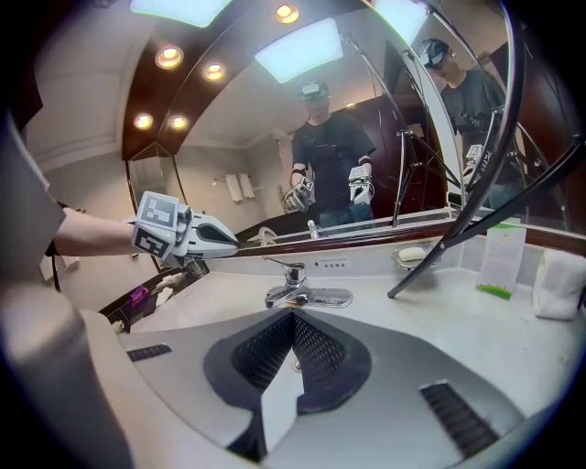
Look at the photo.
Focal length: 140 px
The direct distance between the faucet at (295, 291) and pixel (226, 275) works out to 55cm.
From the lens, the faucet at (295, 291) is about 32cm away.
Measured from the camera, pixel (223, 136) is 151cm away.
Looking through the camera, pixel (410, 166) is about 40cm away.
